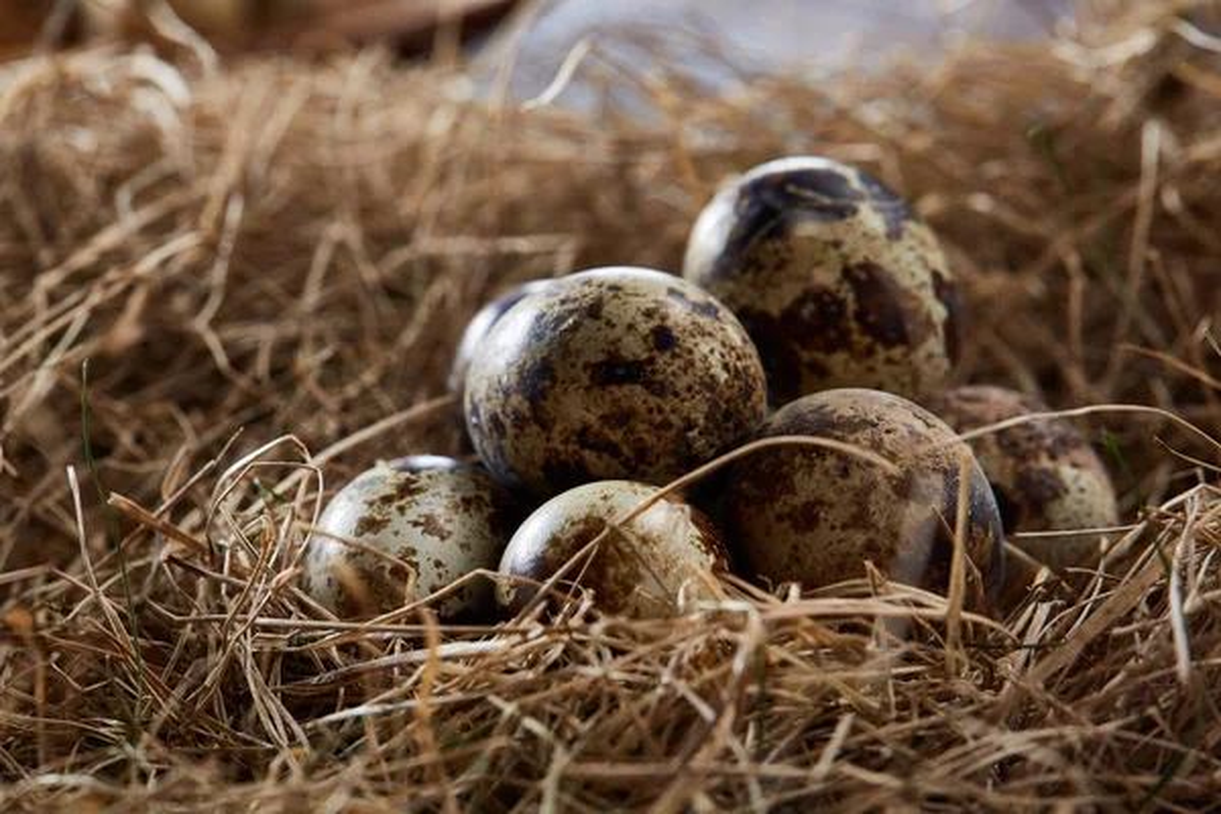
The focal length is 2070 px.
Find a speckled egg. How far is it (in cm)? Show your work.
Location: (611, 383)
Opposite edges: (467, 408), (758, 357)
Apparent size = √((758 - 467)² + (408 - 357)²) = 295 px
True size ≈ 3.1 cm
Depth = focal length · true size / apparent size = 2070 · 3.1 / 295 = 21.8 cm
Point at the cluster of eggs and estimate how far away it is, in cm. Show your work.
Location: (707, 391)
Opposite edges: (328, 507), (1073, 428)
Apparent size = √((1073 - 328)² + (507 - 428)²) = 749 px
True size ≈ 7.9 cm
Depth = focal length · true size / apparent size = 2070 · 7.9 / 749 = 21.8 cm
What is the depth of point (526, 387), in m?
0.217
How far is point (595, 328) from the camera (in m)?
0.217
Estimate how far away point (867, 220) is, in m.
0.237
